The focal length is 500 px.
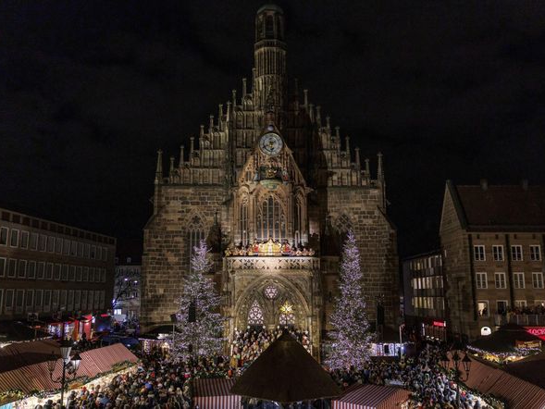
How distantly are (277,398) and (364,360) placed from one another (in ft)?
75.3

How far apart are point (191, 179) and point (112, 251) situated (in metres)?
23.8

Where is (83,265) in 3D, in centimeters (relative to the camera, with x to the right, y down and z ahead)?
(-2090, 671, 5499)

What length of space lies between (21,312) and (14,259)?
4.86 meters

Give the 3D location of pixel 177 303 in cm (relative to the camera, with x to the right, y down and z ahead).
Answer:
(-797, 831, 4157)

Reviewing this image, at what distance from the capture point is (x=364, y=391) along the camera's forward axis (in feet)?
54.7

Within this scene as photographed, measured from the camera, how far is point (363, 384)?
18.1 metres

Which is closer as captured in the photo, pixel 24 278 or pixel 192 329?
pixel 192 329

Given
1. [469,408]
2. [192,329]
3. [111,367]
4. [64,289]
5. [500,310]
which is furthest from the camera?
[64,289]

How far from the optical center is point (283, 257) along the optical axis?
1411 inches

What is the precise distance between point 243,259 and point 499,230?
24.1 metres

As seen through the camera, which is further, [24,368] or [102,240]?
[102,240]

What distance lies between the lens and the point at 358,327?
106 feet

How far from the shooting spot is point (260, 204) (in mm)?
39088

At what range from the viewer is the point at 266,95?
43403 mm

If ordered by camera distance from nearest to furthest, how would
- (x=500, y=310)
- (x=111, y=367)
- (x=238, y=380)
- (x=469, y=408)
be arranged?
1. (x=238, y=380)
2. (x=469, y=408)
3. (x=111, y=367)
4. (x=500, y=310)

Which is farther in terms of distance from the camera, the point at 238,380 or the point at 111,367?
the point at 111,367

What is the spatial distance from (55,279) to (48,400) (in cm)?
3404

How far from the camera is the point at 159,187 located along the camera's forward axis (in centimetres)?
4322

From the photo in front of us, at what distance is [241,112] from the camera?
1724 inches

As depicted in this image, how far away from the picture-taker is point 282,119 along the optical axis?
4297cm

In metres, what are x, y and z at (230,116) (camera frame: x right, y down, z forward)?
(-3.66, -7.77, 43.76)

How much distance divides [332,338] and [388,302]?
8.39m
